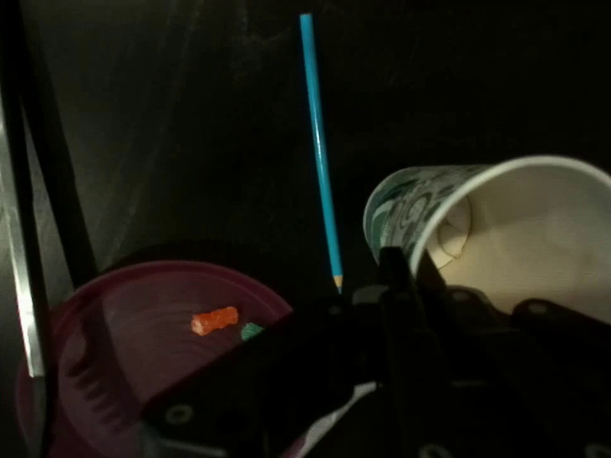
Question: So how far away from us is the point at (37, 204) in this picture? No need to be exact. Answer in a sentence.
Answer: The distance between the lens and the point at (37, 204) is 273 millimetres.

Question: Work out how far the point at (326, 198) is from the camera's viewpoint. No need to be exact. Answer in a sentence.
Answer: The scene depth at the point at (326, 198) is 299 millimetres.

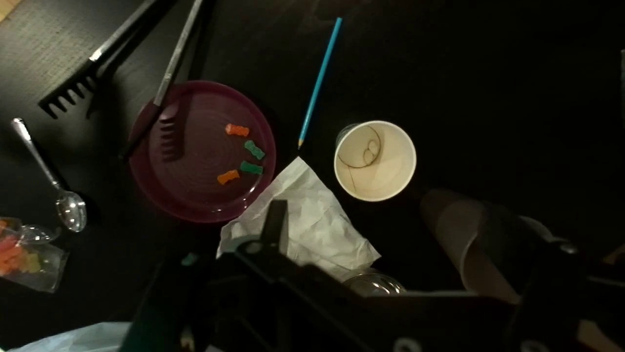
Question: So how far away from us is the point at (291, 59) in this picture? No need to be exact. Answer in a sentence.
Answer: The distance between the lens and the point at (291, 59) is 461 millimetres.

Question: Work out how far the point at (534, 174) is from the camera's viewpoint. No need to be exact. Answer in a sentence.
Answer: The scene depth at the point at (534, 174) is 519 millimetres.

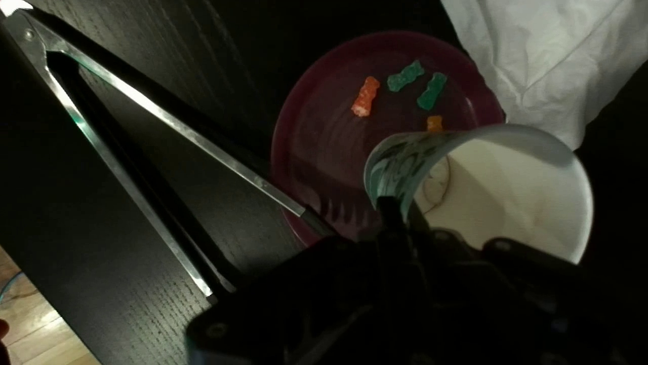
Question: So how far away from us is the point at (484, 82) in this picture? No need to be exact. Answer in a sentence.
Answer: The distance between the lens and the point at (484, 82) is 281 millimetres.

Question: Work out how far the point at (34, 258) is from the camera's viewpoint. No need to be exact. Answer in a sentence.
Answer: The scene depth at the point at (34, 258) is 265 millimetres.

